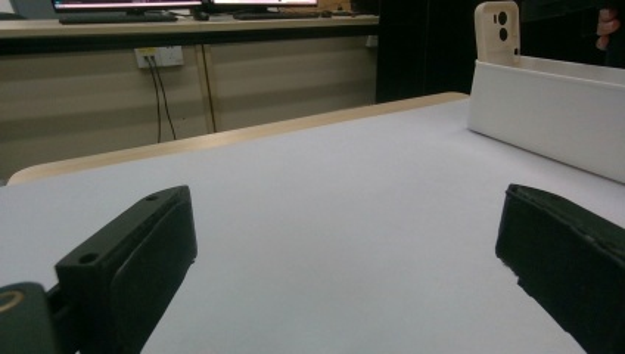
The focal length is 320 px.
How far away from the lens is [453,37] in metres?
1.319

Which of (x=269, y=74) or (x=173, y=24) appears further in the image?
(x=269, y=74)

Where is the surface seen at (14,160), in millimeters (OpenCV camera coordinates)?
(-1088, -63, 1157)

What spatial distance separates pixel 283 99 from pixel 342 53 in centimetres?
41.2

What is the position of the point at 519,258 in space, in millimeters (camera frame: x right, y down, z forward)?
(54, 21, 83)

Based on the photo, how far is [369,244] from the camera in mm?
250

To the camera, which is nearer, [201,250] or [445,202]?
[201,250]

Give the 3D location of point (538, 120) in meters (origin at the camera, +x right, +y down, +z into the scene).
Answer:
(0.263, -0.067, 0.370)

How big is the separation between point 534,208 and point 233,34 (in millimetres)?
1122

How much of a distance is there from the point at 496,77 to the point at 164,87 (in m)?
1.273

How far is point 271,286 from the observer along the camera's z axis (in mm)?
213

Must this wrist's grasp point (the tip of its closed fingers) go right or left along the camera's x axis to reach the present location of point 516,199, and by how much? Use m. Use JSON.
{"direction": "right", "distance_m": 0.044}

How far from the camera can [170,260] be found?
79 mm

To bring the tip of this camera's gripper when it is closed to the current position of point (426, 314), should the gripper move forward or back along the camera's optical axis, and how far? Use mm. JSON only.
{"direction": "forward", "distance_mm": 81}

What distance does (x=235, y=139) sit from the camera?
48.4 cm

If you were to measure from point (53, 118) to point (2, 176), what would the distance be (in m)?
0.278

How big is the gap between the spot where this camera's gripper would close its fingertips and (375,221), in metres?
0.169

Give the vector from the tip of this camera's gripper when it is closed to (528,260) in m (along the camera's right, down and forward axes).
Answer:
(0.045, 0.014, -0.033)

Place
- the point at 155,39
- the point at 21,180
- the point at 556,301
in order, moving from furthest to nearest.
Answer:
1. the point at 155,39
2. the point at 21,180
3. the point at 556,301

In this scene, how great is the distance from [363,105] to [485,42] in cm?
154.8

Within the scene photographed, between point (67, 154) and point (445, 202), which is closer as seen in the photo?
point (445, 202)

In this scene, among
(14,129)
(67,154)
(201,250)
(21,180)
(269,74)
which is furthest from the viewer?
(269,74)

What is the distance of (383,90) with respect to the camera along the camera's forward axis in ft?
4.849

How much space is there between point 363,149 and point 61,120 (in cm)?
127.9

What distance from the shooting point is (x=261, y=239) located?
0.253 m

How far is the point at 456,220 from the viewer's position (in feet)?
0.905

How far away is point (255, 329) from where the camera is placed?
18.5cm
